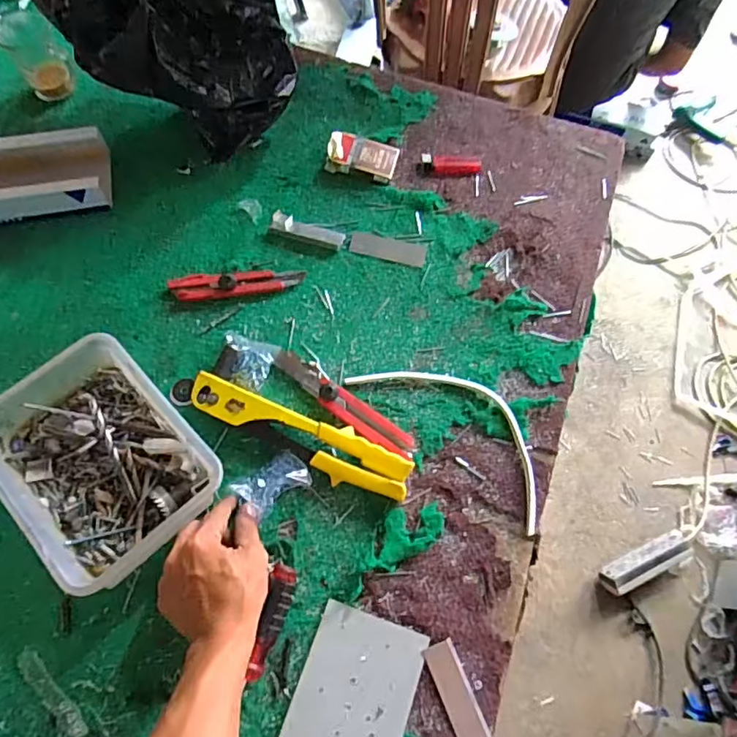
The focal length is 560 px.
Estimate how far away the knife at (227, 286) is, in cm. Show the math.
Edges: (166, 287), (302, 279)
True span across the line of sight: about 16.2 cm
Apparent span = sqrt((302 - 166)^2 + (287 - 279)^2) = 136 px
Distance from the camera = focal length * true span / apparent span = 560 * 16.2 / 136 = 66.7 cm
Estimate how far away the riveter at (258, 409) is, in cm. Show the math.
Edges: (179, 380), (406, 497)
True span across the line of sight: about 26.8 cm
Apparent span = sqrt((406 - 179)^2 + (497 - 380)^2) = 255 px
Distance from the camera = focal length * true span / apparent span = 560 * 26.8 / 255 = 58.9 cm
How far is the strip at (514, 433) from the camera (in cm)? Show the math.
Edges: (347, 378), (535, 535)
True span across the line of sight: about 26.7 cm
Apparent span = sqrt((535 - 347)^2 + (535 - 378)^2) = 245 px
Distance from the camera = focal length * true span / apparent span = 560 * 26.7 / 245 = 61.0 cm
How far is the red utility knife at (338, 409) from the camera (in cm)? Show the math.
Edges: (277, 354), (412, 457)
True span across the line of sight: about 18.5 cm
Apparent span = sqrt((412 - 277)^2 + (457 - 354)^2) = 170 px
Distance from the camera = focal length * true span / apparent span = 560 * 18.5 / 170 = 60.9 cm
